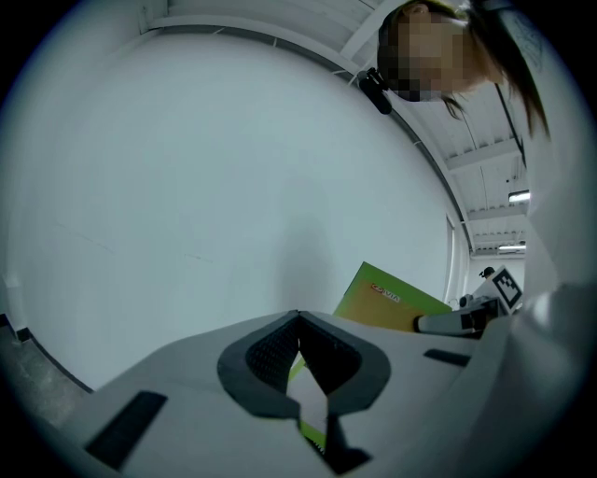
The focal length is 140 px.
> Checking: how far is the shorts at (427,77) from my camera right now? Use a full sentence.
The camera can't see the shorts from here.
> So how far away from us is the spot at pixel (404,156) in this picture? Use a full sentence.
The camera depth at the spot at pixel (404,156) is 99.1 centimeters.
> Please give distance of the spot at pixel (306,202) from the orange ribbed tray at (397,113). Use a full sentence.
I don't see any orange ribbed tray in this image.
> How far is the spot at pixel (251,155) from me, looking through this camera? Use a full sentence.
The camera is separated from the spot at pixel (251,155) by 48.0 centimeters.
